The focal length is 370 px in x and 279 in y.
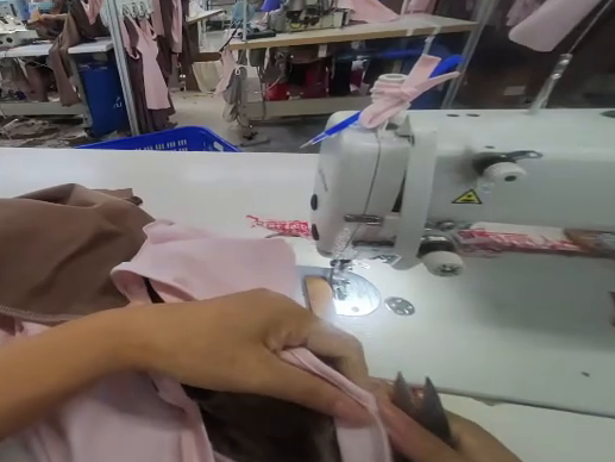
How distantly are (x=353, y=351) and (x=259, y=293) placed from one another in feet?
0.18

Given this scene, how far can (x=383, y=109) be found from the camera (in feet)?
0.81

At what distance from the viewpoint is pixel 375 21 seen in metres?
1.84

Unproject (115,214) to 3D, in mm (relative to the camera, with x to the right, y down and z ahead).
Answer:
(-180, -13, 340)

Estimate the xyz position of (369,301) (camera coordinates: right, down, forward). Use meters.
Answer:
(0.047, 0.079, 0.414)

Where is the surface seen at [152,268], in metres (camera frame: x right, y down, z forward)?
(-0.109, 0.040, 0.273)

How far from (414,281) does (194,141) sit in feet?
4.67

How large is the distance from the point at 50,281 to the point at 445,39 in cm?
223.3

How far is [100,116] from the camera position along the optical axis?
1.96 m

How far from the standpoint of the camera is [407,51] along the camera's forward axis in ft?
6.27

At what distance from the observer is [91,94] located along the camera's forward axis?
1.78 metres

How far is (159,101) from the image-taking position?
76.79 inches

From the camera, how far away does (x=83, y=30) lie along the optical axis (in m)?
1.54

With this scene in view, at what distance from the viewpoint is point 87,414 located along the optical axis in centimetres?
24.1

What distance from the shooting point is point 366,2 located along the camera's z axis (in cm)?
176.6
